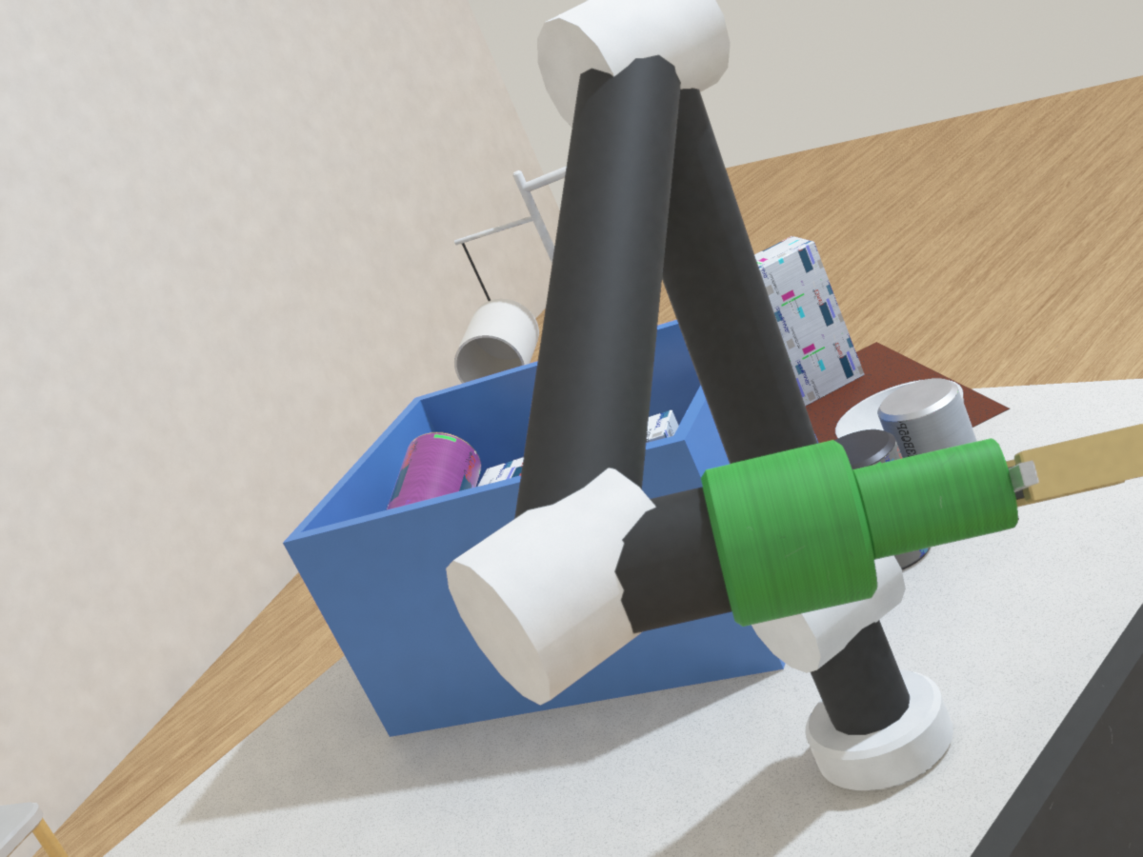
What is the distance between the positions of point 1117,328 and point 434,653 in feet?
9.34

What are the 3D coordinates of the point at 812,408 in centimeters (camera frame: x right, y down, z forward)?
(27.7, -2.2, 164.3)

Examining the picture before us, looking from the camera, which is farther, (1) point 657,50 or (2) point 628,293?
(1) point 657,50

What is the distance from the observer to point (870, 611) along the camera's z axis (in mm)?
963

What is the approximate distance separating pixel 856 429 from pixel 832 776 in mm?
539

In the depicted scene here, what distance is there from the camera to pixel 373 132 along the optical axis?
5403 mm

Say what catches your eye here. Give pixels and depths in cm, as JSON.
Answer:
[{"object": "mug", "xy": [492, 351], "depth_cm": 172.3}]

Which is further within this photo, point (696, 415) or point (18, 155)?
point (18, 155)

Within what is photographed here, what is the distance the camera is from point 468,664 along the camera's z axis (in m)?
1.28

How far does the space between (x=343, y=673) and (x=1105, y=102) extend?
4865 millimetres

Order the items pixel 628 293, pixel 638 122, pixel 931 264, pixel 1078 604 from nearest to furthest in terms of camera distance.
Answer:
1. pixel 628 293
2. pixel 638 122
3. pixel 1078 604
4. pixel 931 264

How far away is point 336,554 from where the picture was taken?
1.27 meters

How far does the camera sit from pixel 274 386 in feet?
15.18

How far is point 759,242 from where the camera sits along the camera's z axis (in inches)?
227.28

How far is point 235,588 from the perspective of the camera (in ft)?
14.07

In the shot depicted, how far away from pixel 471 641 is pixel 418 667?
67 millimetres

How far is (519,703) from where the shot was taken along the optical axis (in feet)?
4.21

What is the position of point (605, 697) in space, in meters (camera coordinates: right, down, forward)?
(0.030, 0.235, 1.250)
